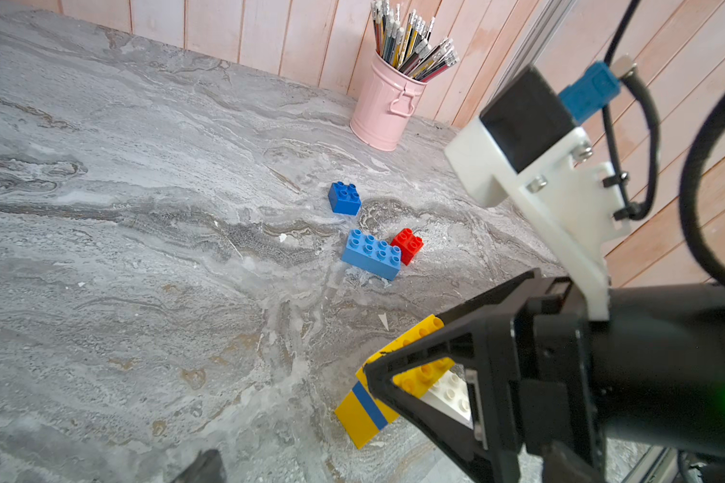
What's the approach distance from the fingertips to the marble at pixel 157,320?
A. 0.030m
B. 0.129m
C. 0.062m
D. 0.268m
B
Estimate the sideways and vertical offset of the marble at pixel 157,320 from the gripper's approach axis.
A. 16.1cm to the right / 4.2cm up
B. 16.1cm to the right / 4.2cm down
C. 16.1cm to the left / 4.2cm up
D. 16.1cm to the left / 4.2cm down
D
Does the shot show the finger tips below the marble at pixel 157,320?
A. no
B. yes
B
